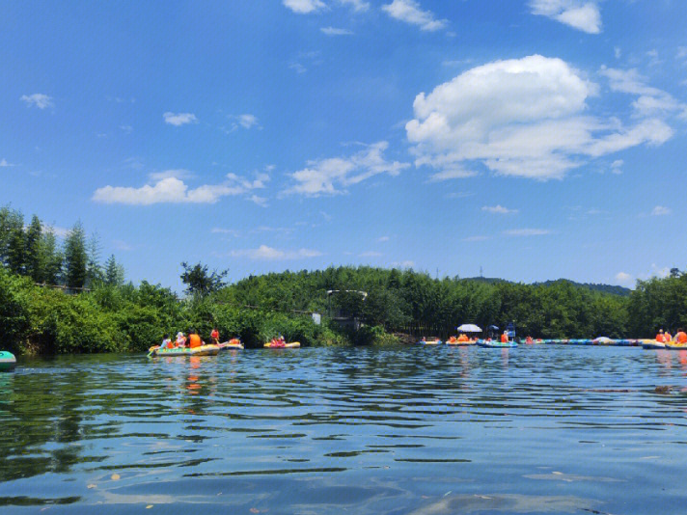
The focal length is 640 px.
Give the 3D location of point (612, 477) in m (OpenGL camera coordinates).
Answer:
(1.81, -1.49, -4.26)

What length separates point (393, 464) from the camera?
4.71 metres

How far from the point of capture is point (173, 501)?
145 inches

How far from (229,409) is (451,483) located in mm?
4615

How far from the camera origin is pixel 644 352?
117ft

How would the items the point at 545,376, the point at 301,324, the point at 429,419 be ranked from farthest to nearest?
the point at 301,324, the point at 545,376, the point at 429,419

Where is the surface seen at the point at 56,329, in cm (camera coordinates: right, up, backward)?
(-1172, -295, -2634)

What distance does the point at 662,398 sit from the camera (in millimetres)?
9743

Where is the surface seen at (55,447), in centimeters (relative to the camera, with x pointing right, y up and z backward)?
(-237, -158, -532)

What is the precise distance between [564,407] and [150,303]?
2849 cm

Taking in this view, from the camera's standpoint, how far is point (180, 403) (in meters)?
8.84

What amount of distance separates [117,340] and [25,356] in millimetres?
6219

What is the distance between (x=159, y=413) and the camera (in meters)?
7.73

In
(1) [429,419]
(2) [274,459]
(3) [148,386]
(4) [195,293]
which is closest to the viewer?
(2) [274,459]

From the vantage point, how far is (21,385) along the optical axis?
1135 centimetres

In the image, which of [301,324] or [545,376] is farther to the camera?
[301,324]

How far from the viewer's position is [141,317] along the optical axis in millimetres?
31601

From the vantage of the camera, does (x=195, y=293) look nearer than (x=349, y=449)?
No

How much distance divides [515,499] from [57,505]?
260 cm

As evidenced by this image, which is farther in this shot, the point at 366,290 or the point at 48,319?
the point at 366,290

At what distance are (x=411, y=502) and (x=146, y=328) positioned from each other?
29377 mm

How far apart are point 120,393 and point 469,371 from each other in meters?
9.39

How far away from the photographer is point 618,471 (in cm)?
446
